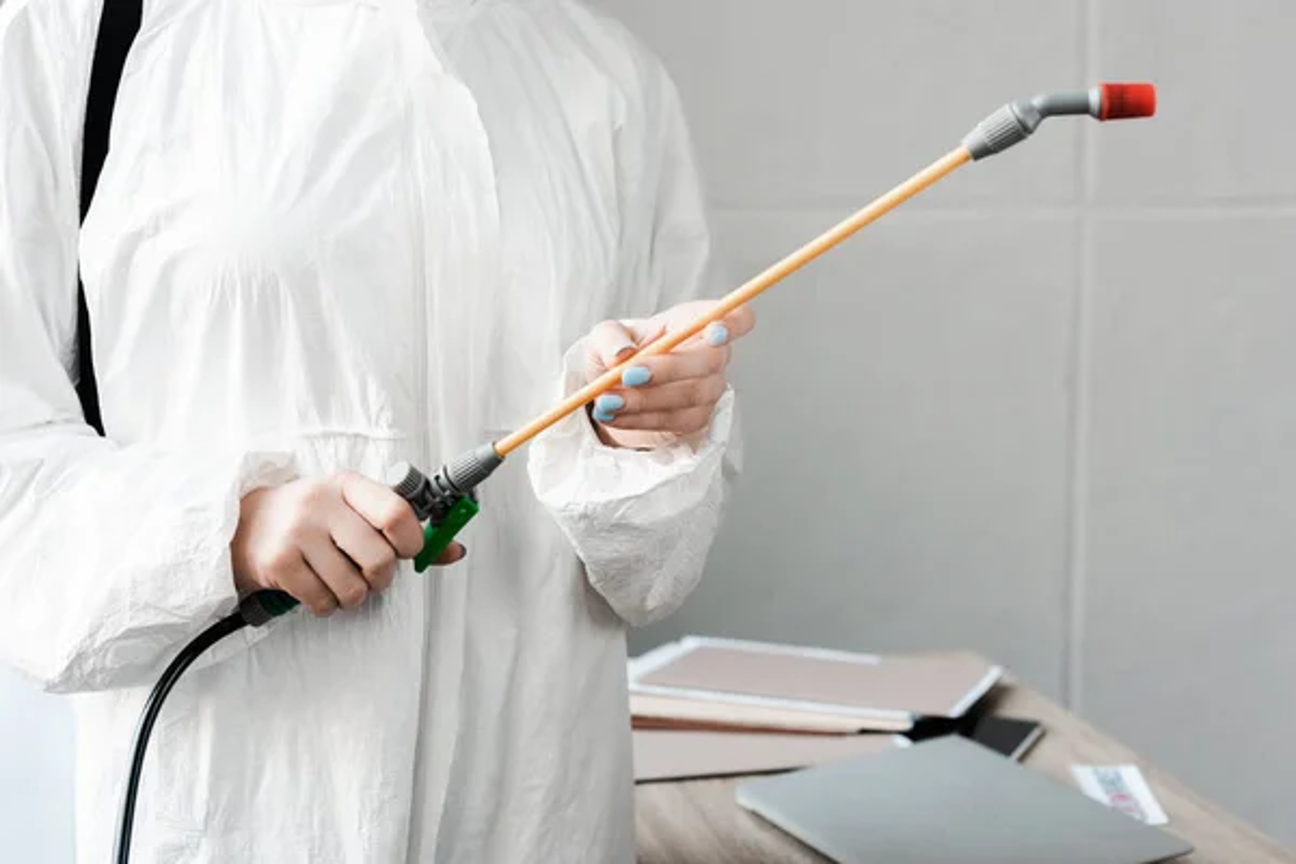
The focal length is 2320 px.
- Find the distance between the spot at pixel (x=309, y=236) and the camera. Answer in meters.
= 1.56
- Camera-to-sprayer wand at (x=970, y=150) range in meters?
= 1.37
- What's the camera's distance to the spot at pixel (x=353, y=130) in meters?
= 1.62
- distance the spot at pixel (x=309, y=236) and the sprayer wand at (x=970, y=150)
Answer in meters.
= 0.46
- The spot at pixel (x=167, y=260) — depth in meters?
= 1.55
- What's the straight distance from the spot at pixel (x=3, y=579) over to the spot at pixel (x=353, y=130) in meters?
= 0.39
